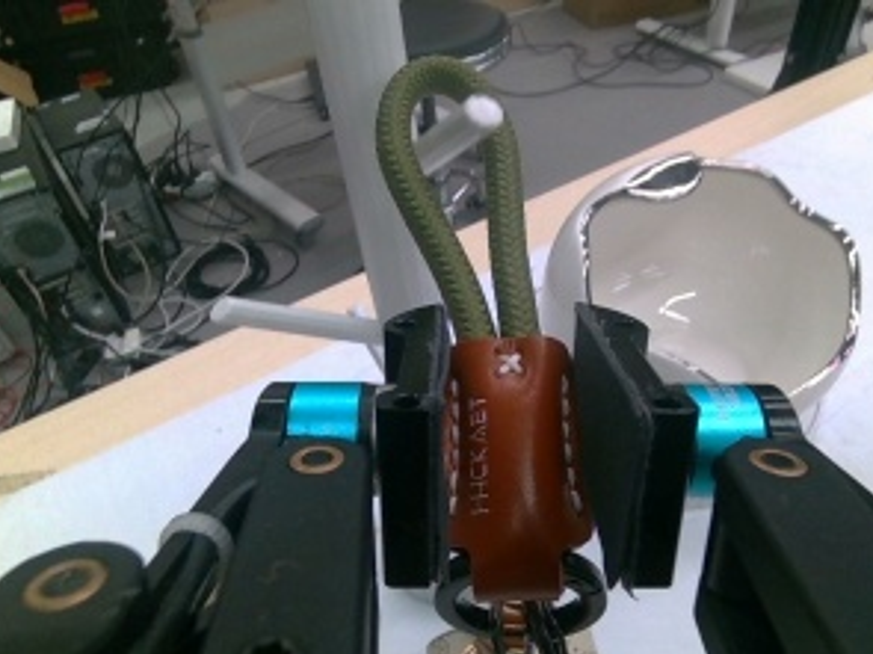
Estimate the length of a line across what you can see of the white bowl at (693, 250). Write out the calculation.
Real span ≈ 13.0 cm
Edges: (558, 240), (856, 306)
Span in the image = √((856 − 558)² + (306 − 240)²) = 305 px
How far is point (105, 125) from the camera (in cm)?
136.9
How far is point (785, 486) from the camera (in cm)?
6.9
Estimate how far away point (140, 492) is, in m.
0.321
